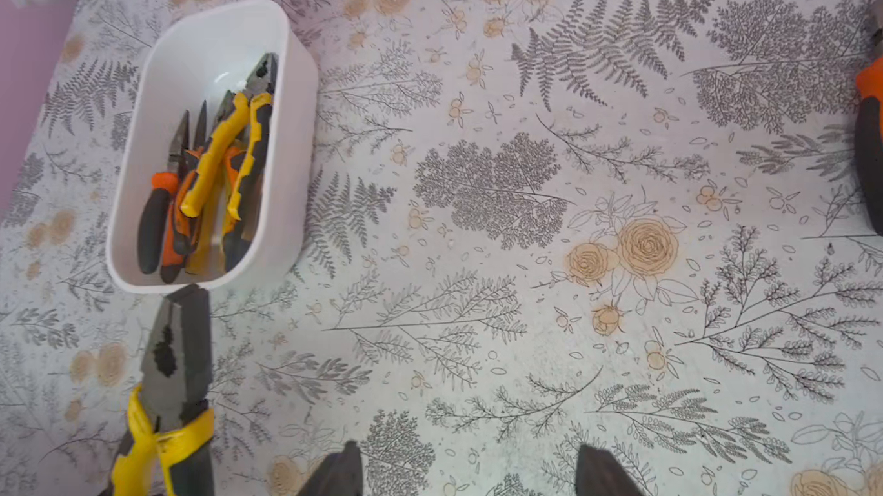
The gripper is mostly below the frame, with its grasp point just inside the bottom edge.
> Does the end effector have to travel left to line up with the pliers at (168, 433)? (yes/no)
Yes.
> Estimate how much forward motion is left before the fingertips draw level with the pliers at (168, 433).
6.8cm in the pointing direction.
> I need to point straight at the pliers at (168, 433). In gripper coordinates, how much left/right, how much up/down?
The gripper should go 12.8cm to the left and 6.8cm down.
